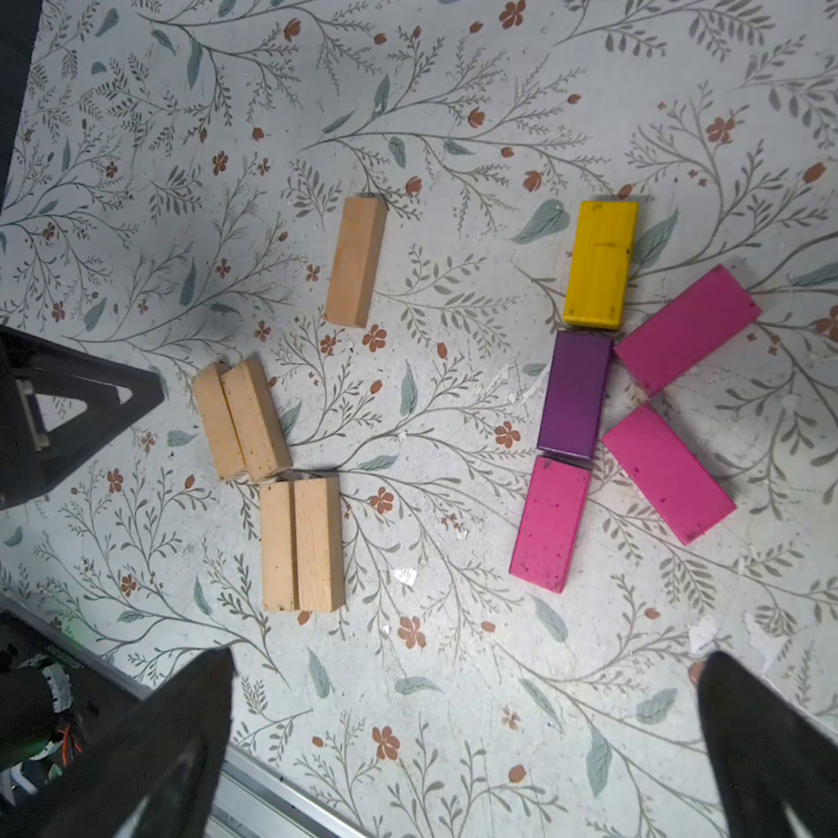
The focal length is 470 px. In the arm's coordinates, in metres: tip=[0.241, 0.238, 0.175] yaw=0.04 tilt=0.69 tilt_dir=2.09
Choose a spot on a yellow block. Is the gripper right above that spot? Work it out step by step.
Yellow block: pixel (598, 277)
Where the gripper would land: (582, 556)
Gap right in the picture ≈ 0.014 m
Gap up in the picture ≈ 0.133 m
Picture right, in the arm's axes = (cos(yaw), sin(yaw)) = (cos(0.04), sin(0.04)) = (0.999, 0.040)
Picture up, in the arm's axes = (-sin(yaw), cos(yaw)) = (-0.040, 0.999)
Move = gap right × picture right + gap up × picture up = 0.014 × (0.999, 0.040) + 0.133 × (-0.040, 0.999) = (0.009, 0.133) m
New position = tip + move = (0.241, 0.238) + (0.009, 0.133) = (0.250, 0.371) m
Length of the move = √(0.009² + 0.133²) = 0.133 m
Lined up (within 0.02 m)? 0.133 ≥ 0.02, so no
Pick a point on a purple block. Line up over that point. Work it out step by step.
Purple block: pixel (570, 417)
Where the gripper would land: (582, 556)
Gap right in the picture ≈ -0.002 m
Gap up in the picture ≈ 0.067 m
Picture right, in the arm's axes = (cos(yaw), sin(yaw)) = (cos(0.04), sin(0.04)) = (0.999, 0.040)
Picture up, in the arm's axes = (-sin(yaw), cos(yaw)) = (-0.040, 0.999)
Move = gap right × picture right + gap up × picture up = -0.002 × (0.999, 0.040) + 0.067 × (-0.040, 0.999) = (-0.005, 0.067) m
New position = tip + move = (0.241, 0.238) + (-0.005, 0.067) = (0.236, 0.305) m
Length of the move = √((-0.005)² + 0.067²) = 0.067 m
Lined up to begin with (within 0.02 m)? 0.067 ≥ 0.02, so no
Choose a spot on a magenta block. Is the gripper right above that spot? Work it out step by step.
Magenta block: pixel (715, 309)
Where the gripper would land: (582, 556)
Gap right in the picture ≈ 0.067 m
Gap up in the picture ≈ 0.111 m
Picture right, in the arm's axes = (cos(yaw), sin(yaw)) = (cos(0.04), sin(0.04)) = (0.999, 0.040)
Picture up, in the arm's axes = (-sin(yaw), cos(yaw)) = (-0.040, 0.999)
Move = gap right × picture right + gap up × picture up = 0.067 × (0.999, 0.040) + 0.111 × (-0.040, 0.999) = (0.062, 0.114) m
New position = tip + move = (0.241, 0.238) + (0.062, 0.114) = (0.303, 0.352) m
Length of the move = √(0.062² + 0.114²) = 0.130 m
Lined up (within 0.02 m)? 0.130 ≥ 0.02, so no
